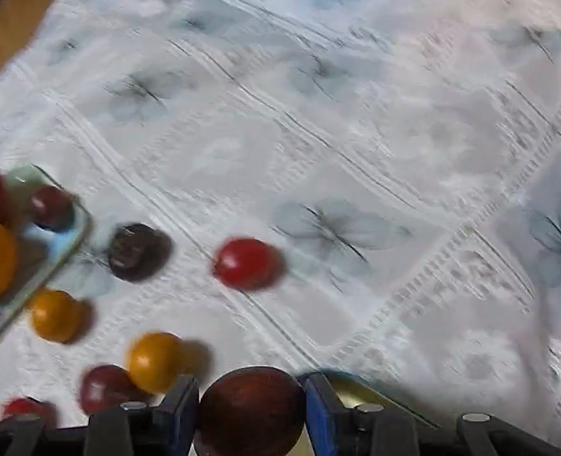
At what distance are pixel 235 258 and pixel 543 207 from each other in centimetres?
21.7

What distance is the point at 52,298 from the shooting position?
31.5 cm

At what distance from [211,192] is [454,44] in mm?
231

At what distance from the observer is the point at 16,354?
0.326 meters

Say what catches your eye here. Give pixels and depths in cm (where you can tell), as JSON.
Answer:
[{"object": "round dark plum", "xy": [248, 417], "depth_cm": 12.1}, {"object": "gold tin", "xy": [349, 385]}]

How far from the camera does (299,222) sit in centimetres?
32.3

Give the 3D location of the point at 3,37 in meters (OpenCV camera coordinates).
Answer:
(-1.110, -0.807, 1.675)

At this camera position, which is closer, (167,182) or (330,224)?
(330,224)

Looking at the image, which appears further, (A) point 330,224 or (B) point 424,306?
(A) point 330,224

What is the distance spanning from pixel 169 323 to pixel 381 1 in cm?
36.3

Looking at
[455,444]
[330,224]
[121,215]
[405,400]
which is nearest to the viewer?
[455,444]

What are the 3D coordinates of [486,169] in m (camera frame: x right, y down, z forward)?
(0.147, -0.044, 0.330)

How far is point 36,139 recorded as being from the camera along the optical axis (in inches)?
17.64

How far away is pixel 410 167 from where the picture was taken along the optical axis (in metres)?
0.357

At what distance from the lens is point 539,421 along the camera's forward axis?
23.4 cm

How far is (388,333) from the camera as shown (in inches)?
10.94

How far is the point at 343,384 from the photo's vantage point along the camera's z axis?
9.65 inches

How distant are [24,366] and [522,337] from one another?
1.118 ft
